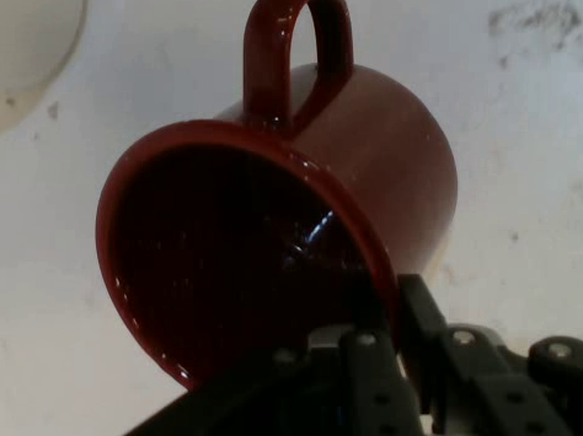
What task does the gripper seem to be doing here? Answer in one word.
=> Grasping
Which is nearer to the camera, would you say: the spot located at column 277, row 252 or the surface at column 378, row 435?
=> The surface at column 378, row 435
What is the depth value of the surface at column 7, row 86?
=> Approx. 367 mm
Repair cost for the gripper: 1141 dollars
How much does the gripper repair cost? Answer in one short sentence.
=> The gripper repair costs 1141 dollars.
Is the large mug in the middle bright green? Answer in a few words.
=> No, it's dark red.
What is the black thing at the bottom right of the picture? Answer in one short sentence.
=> It is part of a gripper.
